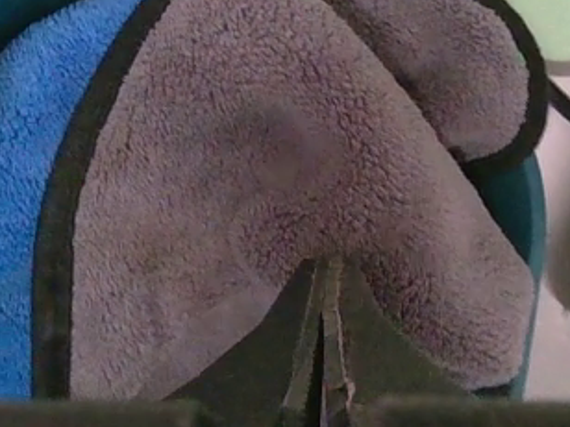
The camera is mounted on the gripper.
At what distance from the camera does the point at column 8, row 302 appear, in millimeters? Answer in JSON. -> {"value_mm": 172}
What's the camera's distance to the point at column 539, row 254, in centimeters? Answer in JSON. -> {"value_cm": 20.6}
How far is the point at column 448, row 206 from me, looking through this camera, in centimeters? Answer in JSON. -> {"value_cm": 16.1}
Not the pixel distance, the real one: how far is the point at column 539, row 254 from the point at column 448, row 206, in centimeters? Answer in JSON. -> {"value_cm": 6.0}
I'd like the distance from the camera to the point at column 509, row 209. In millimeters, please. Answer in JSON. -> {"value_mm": 208}
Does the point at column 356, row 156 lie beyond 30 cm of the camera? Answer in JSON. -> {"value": false}
